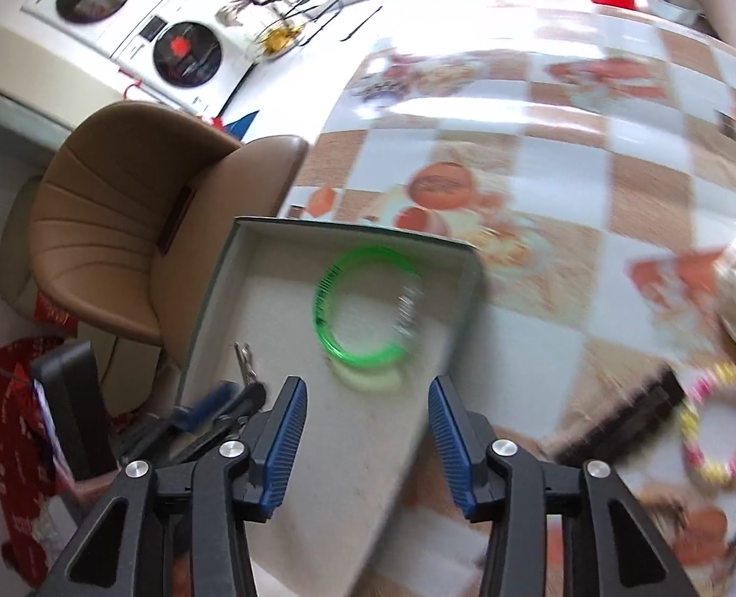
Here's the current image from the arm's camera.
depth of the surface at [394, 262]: 21 cm
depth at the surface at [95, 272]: 58 cm
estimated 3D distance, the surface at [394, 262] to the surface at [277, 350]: 11 cm
